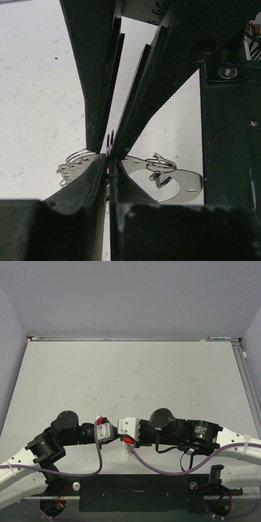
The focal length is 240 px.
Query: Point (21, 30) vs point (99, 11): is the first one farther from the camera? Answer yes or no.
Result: Yes
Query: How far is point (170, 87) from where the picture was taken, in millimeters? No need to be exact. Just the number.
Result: 96
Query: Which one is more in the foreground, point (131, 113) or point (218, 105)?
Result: point (131, 113)
